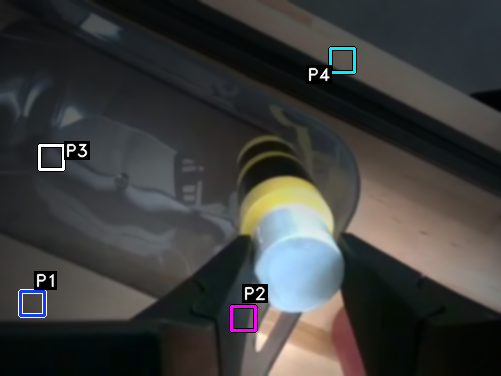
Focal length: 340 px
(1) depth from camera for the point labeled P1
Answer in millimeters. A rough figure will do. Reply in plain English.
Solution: The distance between the camera and the point labeled P1 comes out to 213 millimetres.
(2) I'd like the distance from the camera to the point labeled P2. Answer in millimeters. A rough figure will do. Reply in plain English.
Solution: The camera depth at the point labeled P2 is 86 millimetres.
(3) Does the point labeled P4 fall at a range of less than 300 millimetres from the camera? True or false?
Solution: true
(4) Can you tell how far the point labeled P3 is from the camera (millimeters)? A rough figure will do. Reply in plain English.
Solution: The point labeled P3 sits 196 millimetres from the camera.
